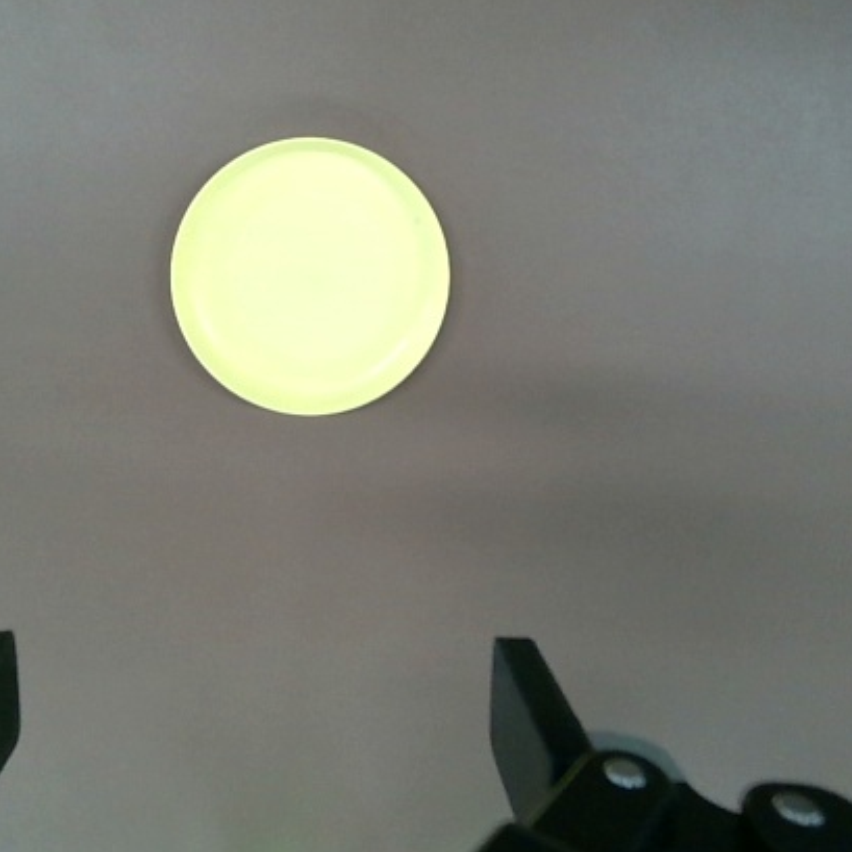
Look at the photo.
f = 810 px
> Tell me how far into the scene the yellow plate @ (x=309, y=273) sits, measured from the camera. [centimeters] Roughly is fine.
55cm
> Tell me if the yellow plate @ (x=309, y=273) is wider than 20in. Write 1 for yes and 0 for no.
0
